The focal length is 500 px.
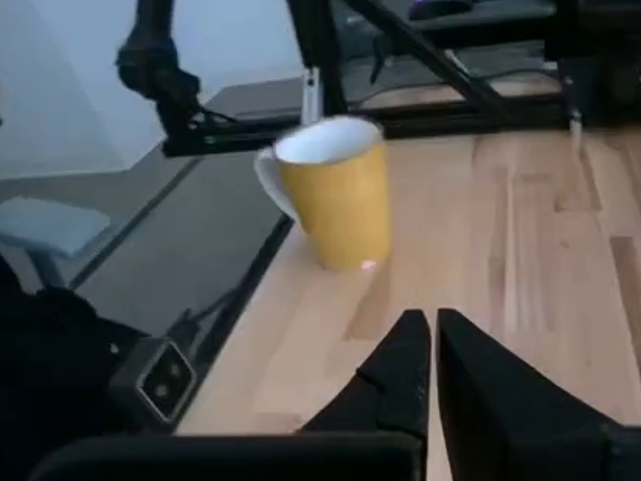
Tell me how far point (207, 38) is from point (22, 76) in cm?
97.3

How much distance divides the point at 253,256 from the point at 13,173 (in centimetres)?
334.2

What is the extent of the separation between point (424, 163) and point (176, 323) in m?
0.34

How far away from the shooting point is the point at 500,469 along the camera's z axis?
2.36 inches

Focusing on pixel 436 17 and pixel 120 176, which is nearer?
pixel 436 17

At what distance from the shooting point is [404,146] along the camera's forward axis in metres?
0.66

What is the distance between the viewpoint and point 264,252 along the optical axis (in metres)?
0.53

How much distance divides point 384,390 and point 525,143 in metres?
0.58

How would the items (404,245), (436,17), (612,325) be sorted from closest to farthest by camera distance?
(612,325) → (404,245) → (436,17)

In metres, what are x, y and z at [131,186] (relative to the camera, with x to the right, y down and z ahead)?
(-0.979, -0.280, 2.782)

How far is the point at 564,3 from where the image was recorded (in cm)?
78.2

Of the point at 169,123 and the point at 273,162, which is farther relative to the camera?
the point at 169,123

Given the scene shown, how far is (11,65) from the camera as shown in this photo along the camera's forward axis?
2835 millimetres

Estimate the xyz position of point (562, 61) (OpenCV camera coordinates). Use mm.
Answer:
(342, -254, 675)

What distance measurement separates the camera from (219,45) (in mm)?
2909

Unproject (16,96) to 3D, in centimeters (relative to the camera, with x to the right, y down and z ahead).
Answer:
(-163.6, -77.9, 295.5)

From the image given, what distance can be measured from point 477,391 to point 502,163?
537 millimetres

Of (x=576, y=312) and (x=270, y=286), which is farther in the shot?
(x=270, y=286)

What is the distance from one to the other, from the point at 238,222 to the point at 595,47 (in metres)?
0.46

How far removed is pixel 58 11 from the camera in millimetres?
2650

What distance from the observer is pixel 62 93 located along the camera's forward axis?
112.85 inches

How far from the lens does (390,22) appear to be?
1.967 feet

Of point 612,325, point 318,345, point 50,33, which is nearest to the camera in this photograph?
point 612,325
